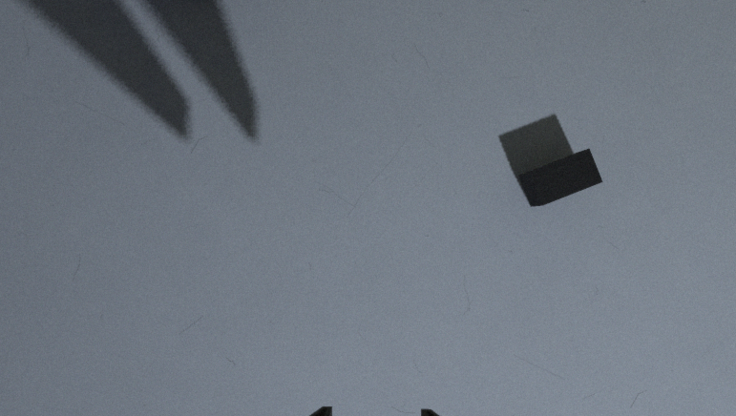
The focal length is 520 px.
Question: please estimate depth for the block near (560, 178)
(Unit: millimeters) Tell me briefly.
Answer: 260 mm from the camera.

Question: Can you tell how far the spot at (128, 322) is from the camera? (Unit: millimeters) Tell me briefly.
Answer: Around 281 mm.

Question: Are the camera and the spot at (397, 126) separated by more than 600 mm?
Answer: nope

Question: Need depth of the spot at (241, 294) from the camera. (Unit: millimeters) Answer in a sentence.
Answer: The camera is 281 mm from the spot at (241, 294).

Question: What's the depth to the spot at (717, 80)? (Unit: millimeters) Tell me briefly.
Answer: Estimated at 281 mm.

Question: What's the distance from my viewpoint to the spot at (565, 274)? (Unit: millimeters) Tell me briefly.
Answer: Estimated at 279 mm.

